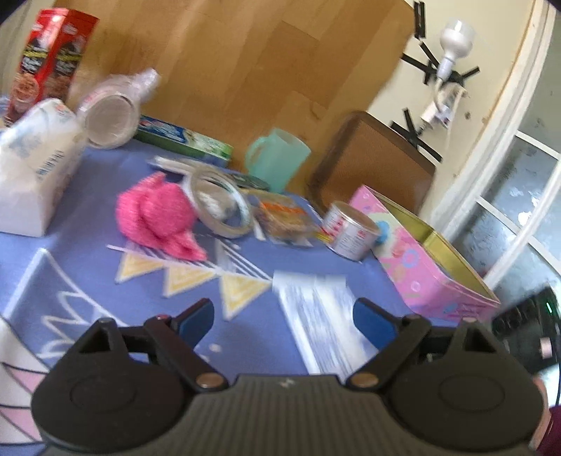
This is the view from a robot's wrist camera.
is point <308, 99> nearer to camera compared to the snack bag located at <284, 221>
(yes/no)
no
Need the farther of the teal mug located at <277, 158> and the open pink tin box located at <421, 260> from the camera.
the teal mug
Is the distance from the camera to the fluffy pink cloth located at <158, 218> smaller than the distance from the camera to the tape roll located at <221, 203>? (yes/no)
yes
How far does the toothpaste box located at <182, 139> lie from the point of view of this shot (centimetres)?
~39.2 centimetres
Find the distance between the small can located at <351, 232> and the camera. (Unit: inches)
~13.5 inches
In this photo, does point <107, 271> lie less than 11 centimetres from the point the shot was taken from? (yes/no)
no
